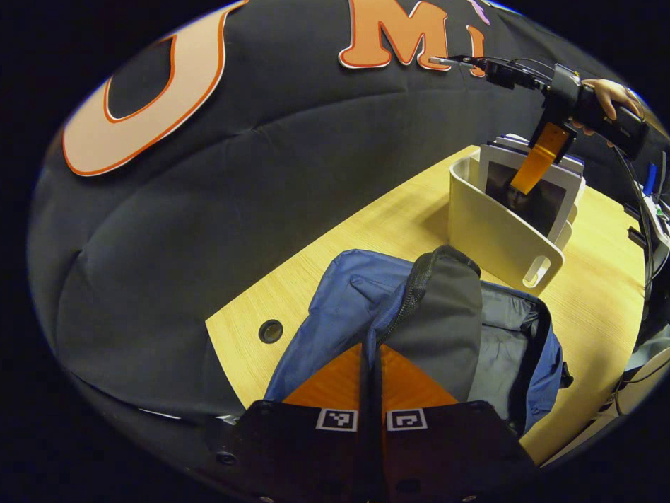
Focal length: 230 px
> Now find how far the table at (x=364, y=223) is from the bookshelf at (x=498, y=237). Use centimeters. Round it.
32 centimeters.
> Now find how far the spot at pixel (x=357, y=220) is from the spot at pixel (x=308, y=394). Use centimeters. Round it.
52 centimeters.
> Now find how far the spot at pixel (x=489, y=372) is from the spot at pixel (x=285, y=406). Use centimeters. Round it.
30 centimeters.
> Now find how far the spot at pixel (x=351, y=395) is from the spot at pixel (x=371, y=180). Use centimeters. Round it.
54 centimeters.
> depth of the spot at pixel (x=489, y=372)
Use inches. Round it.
8 inches.
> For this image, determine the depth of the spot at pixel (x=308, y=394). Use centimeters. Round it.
8 centimeters.
